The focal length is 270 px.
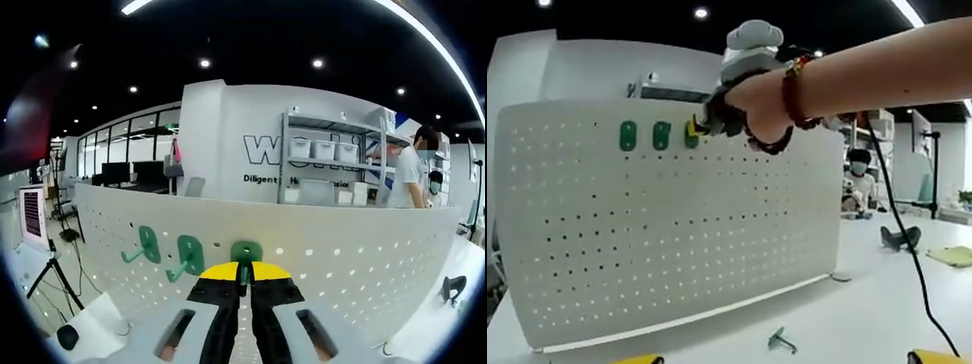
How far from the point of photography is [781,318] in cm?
42.2

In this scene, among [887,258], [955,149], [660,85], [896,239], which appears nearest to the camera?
[887,258]

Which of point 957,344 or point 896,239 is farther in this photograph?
point 896,239

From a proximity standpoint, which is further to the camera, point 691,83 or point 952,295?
point 691,83

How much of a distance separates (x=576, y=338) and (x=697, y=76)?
306.3 cm

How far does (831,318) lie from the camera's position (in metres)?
0.406

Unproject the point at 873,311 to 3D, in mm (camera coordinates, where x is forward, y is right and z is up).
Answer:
(407, 274, -245)

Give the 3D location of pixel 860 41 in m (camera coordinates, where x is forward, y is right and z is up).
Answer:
(2.946, 1.621, 2.017)

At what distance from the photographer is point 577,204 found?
0.335 metres

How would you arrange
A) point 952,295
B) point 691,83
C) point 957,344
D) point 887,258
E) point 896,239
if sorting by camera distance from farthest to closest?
point 691,83 → point 896,239 → point 887,258 → point 952,295 → point 957,344

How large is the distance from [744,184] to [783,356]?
297 millimetres

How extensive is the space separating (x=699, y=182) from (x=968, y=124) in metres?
6.108

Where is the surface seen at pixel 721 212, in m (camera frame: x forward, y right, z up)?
(0.455, -0.014, -0.051)

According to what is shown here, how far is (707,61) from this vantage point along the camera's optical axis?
120.28 inches

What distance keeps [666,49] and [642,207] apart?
2.962 metres

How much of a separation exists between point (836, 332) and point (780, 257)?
0.664 ft

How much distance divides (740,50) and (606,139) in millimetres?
218

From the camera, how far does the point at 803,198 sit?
0.554m

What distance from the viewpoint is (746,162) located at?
477 millimetres

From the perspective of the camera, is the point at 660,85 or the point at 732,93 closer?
the point at 732,93

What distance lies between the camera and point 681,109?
41.0 centimetres

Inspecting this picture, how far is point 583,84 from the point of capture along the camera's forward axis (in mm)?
2342

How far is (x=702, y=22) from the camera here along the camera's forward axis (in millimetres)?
2757
